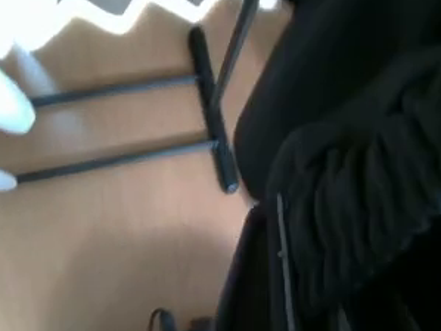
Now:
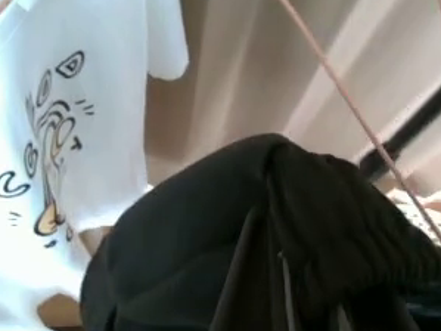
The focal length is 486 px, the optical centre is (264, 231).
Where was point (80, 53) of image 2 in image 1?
out of view
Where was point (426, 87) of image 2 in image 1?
out of view
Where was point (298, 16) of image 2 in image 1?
out of view
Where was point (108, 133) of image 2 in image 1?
out of view
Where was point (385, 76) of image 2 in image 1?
out of view
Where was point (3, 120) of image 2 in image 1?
out of view
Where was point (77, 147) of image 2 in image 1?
out of view
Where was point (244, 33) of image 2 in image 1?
out of view
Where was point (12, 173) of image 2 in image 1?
out of view
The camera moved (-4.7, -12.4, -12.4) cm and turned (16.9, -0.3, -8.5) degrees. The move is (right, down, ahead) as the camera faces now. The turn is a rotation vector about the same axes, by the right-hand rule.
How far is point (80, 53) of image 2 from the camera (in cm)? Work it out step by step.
In image 1: out of view, so can't triangulate
Depth: about 46.4 cm
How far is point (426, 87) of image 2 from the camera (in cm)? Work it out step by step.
In image 1: out of view, so can't triangulate
Depth: about 88.5 cm
